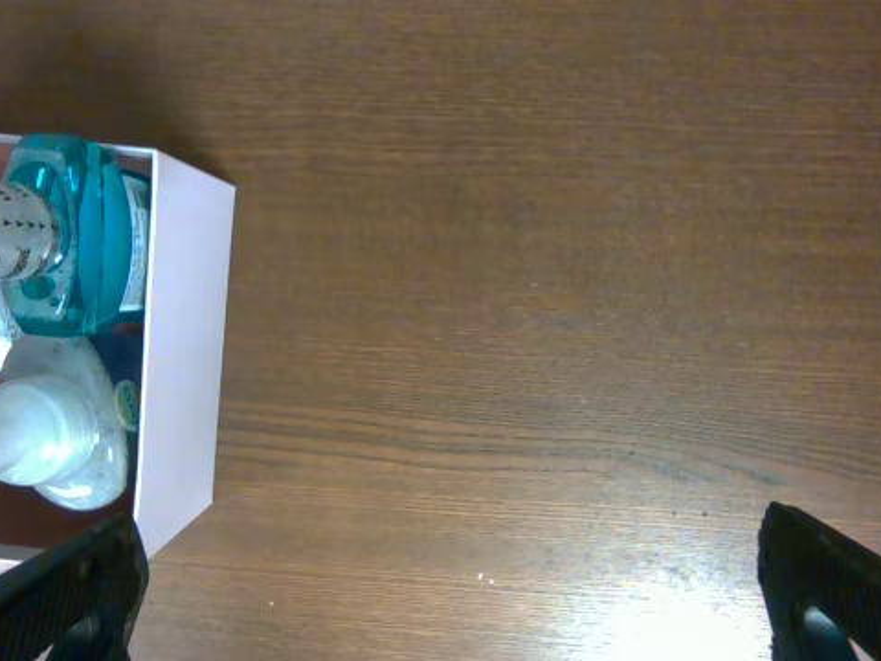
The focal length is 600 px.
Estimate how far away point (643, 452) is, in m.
0.35
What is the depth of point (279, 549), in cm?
36.0
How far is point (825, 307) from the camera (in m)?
0.34
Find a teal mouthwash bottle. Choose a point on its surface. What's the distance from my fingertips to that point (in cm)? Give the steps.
Where the fingertips would meet: pixel (428, 547), depth ≈ 9.5 cm
Teal mouthwash bottle: pixel (44, 230), depth ≈ 20.6 cm
Forward = object depth - fingertip depth = 20.6 - 9.5 = 11.1 cm
Right of the fingertips ≈ -13.4 cm
Down from the fingertips ≈ -6.9 cm
Straight-line distance = √(forward² + right² + down²) = √(11.1² + (-13.4)² + (-6.9)²) = 18.7 cm
